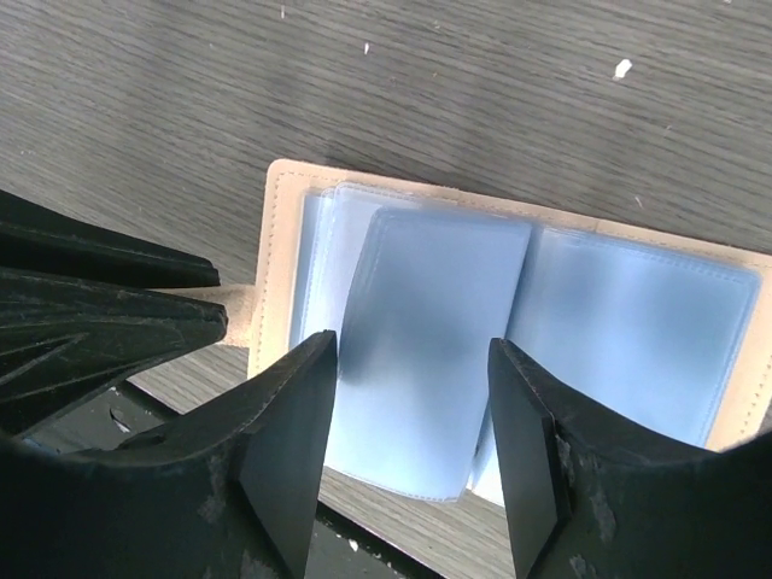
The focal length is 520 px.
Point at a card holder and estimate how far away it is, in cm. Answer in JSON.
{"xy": [434, 284], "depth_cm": 15.2}
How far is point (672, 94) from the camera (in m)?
0.143
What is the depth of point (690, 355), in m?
0.146
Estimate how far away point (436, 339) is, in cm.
15.4
